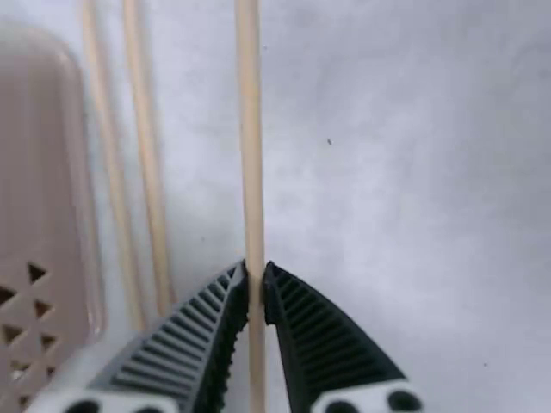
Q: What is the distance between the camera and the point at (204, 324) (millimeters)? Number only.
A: 102
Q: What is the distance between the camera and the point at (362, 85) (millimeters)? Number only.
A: 138
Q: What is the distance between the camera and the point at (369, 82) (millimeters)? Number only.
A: 137
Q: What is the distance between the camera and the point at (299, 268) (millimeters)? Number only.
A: 166
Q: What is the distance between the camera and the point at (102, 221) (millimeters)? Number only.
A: 170
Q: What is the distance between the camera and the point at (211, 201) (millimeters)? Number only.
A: 160
